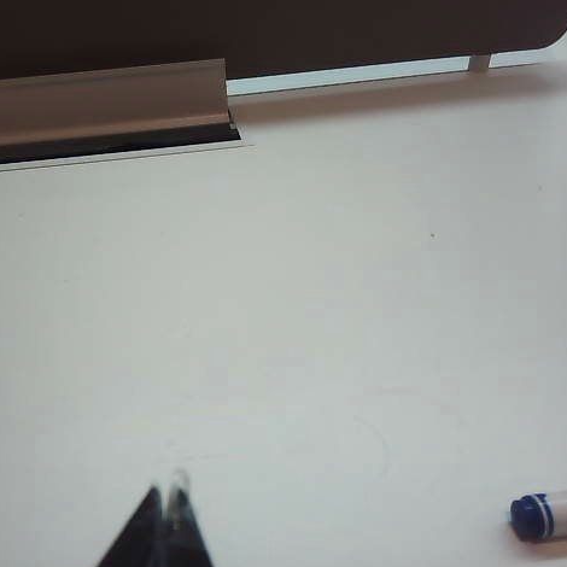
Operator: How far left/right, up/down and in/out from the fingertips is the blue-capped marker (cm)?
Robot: right 12.6 centimetres, down 8.9 centimetres and forward 7.2 centimetres
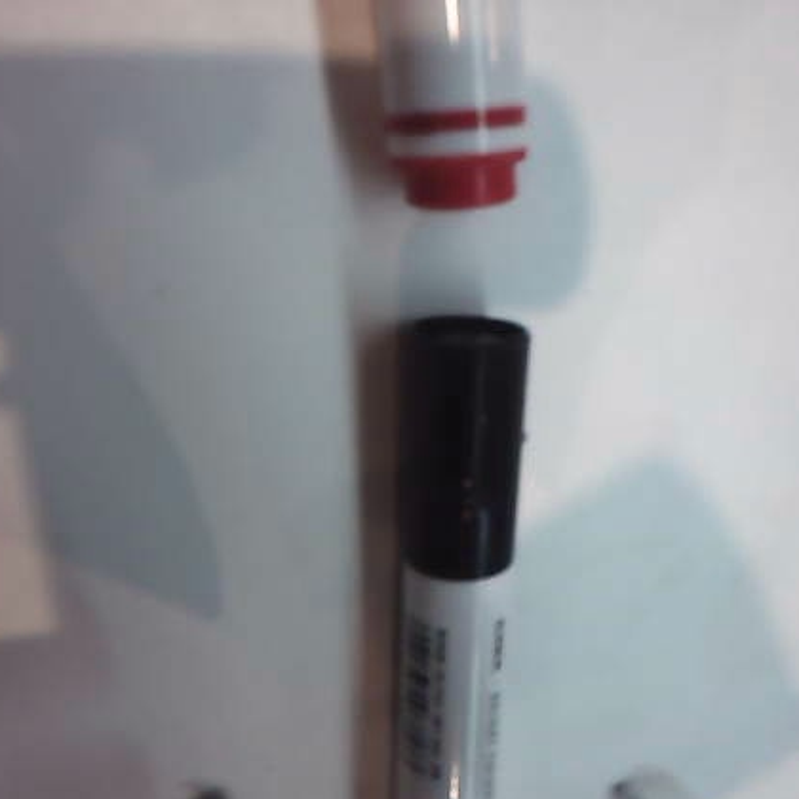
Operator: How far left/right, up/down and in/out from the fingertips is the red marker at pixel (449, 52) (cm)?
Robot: right 0.2 centimetres, up 7.0 centimetres and forward 4.1 centimetres
